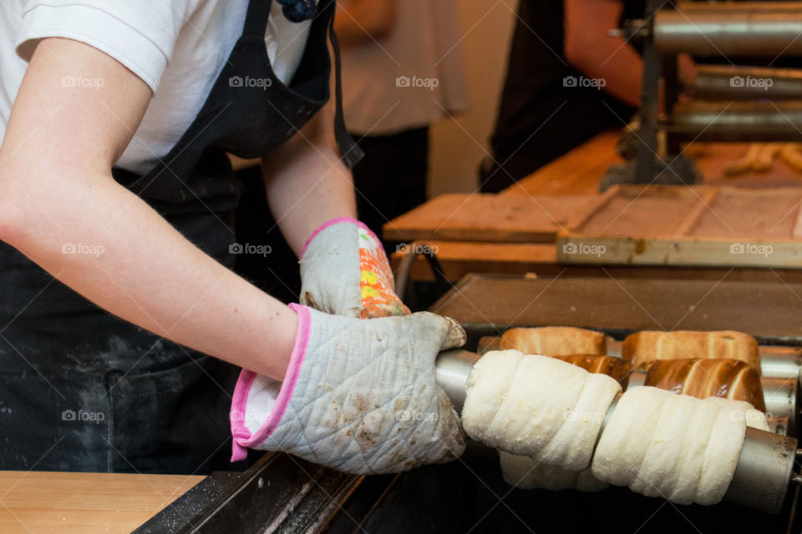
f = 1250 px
The raw dough near (537, 406) measures 8.5 cm across.
The direct distance between the raw dough near (537, 406) and the dough wrapped on roller near (672, 445) works out to 11.6 cm.
Between the raw dough near (537, 406) and the golden brown pastry near (691, 347), the one that lies farther from the camera is the golden brown pastry.
Measured across, the oven mitt near (354, 395) comes to 17.8 cm.
